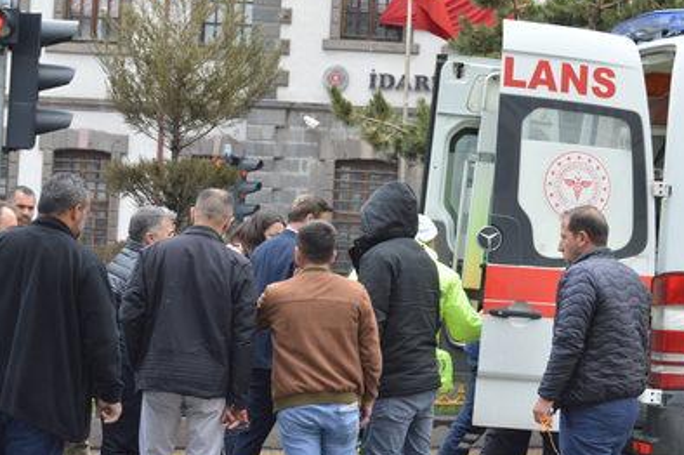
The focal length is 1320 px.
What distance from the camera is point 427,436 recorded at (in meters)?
6.83

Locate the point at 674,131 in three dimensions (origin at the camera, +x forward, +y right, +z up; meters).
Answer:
(7.04, 1.78, 0.52)

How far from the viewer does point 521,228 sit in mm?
7380

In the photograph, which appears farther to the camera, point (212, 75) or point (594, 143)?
point (212, 75)

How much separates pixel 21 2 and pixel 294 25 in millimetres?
4675

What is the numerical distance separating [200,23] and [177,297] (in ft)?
36.8

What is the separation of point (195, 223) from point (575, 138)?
224 centimetres

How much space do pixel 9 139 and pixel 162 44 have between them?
7448 mm

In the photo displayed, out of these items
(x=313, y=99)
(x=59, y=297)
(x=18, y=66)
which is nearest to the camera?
(x=59, y=297)

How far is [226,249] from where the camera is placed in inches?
253

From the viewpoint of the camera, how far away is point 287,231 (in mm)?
7921

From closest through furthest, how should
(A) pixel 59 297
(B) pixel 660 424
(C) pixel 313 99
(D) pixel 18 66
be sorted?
(A) pixel 59 297, (B) pixel 660 424, (D) pixel 18 66, (C) pixel 313 99

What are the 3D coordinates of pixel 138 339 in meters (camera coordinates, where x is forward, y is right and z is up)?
(6.42, -0.99, -0.54)

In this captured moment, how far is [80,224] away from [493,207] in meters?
2.42

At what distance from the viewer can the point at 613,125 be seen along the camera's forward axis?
7.37 metres

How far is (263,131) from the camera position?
20.1 m

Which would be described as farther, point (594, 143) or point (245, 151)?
point (245, 151)

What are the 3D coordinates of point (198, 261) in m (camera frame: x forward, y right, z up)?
(6.32, -0.68, -0.16)

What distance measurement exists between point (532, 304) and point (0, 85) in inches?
165

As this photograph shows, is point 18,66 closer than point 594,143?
No

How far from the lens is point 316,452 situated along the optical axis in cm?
633

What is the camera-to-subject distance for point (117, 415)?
5976mm

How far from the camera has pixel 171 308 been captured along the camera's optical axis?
627 cm
